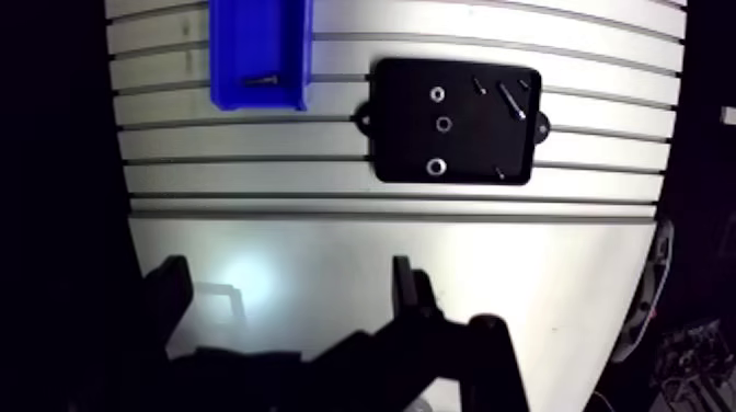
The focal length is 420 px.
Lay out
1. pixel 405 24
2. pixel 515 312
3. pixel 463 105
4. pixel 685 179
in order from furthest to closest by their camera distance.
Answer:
1. pixel 685 179
2. pixel 515 312
3. pixel 463 105
4. pixel 405 24

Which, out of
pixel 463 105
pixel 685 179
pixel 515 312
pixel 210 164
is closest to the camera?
pixel 463 105

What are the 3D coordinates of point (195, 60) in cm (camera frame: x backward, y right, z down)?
(-46.5, -20.8, -19.4)

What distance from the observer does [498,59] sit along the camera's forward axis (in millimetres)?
461

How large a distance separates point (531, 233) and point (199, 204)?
1.500 feet

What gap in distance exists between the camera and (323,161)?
1.705 feet

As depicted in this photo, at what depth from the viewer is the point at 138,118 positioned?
494 mm

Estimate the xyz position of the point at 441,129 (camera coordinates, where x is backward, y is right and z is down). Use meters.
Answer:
(-0.483, 0.092, -0.103)

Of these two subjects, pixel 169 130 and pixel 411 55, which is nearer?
pixel 411 55

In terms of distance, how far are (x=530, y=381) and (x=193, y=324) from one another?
585mm

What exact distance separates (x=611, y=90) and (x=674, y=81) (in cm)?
11.7

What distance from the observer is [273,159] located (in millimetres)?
522

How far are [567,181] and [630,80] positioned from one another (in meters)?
0.17

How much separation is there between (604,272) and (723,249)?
1.77m

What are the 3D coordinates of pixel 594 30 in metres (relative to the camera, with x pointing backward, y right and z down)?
(-0.436, 0.293, -0.238)

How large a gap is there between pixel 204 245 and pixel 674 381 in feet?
7.60

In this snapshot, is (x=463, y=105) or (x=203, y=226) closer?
(x=463, y=105)

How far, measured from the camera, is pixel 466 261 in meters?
0.56

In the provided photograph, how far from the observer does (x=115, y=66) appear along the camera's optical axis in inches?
18.22

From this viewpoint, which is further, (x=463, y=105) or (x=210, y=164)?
(x=210, y=164)

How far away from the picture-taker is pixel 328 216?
545mm

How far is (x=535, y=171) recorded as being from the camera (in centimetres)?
51.8

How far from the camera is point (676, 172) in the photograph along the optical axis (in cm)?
140.6
